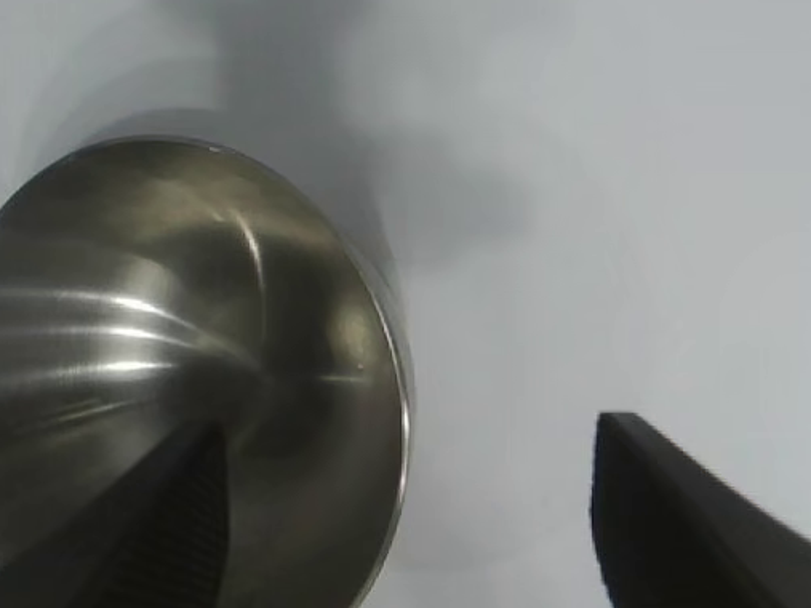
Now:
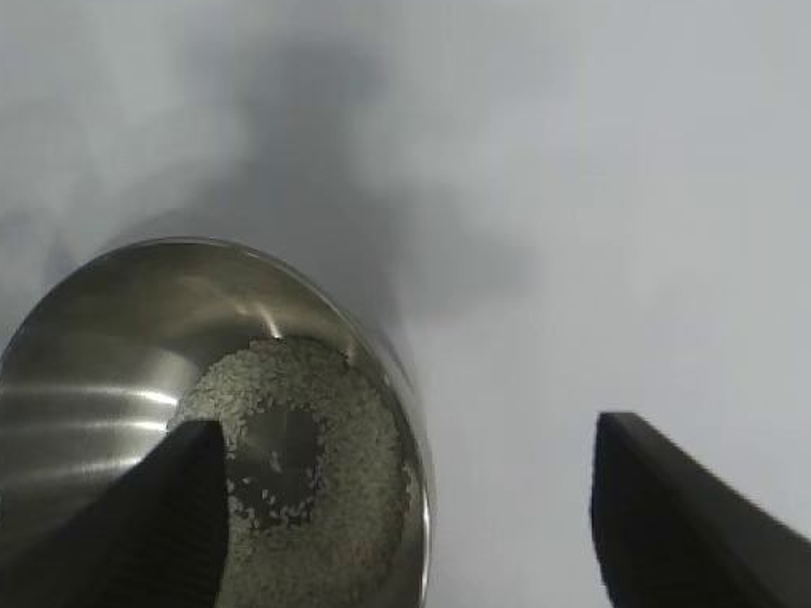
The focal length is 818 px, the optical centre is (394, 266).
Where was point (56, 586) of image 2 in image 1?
on the gripper
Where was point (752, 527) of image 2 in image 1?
on the gripper
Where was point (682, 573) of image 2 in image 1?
on the gripper
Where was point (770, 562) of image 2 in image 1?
on the gripper
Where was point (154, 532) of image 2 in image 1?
on the gripper
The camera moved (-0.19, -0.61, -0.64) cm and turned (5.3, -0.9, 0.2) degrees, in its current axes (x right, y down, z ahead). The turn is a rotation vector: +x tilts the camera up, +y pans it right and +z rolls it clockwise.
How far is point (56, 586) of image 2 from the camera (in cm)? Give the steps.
In image 1: it moves with the camera, so can't triangulate
Depth: about 7.6 cm
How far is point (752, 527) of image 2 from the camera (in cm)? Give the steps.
In image 1: it moves with the camera, so can't triangulate
Depth: about 8.7 cm
